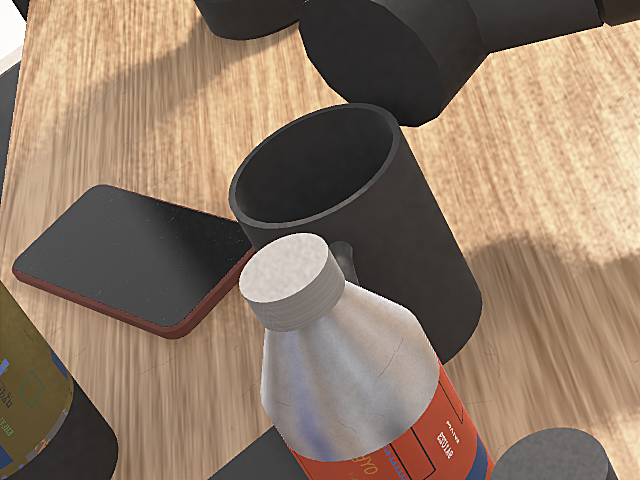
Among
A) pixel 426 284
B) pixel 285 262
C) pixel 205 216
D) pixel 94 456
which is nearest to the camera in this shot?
pixel 285 262

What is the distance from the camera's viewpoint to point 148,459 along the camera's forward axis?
2.099 ft

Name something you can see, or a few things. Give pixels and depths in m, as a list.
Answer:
- bottle (353, 375): 0.450 m

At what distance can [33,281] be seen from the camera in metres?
0.78

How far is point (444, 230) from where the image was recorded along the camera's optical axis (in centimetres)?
59.7

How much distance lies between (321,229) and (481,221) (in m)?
0.13

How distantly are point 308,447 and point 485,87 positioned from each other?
12.85 inches

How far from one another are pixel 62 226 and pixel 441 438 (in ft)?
1.25

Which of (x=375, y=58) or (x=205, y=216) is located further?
(x=205, y=216)

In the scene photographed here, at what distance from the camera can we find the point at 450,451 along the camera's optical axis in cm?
47.6

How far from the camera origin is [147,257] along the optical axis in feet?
2.44

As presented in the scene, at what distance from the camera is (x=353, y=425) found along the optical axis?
0.45 m

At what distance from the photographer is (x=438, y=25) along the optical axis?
567mm

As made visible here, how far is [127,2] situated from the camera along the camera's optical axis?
1005 millimetres

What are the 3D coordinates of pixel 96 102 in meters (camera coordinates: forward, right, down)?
(0.913, -0.138, -0.085)

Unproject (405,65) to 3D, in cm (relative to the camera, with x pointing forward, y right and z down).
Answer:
(57.9, 3.4, -6.8)

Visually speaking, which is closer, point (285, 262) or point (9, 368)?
point (285, 262)

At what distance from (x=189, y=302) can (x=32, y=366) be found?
11.3cm
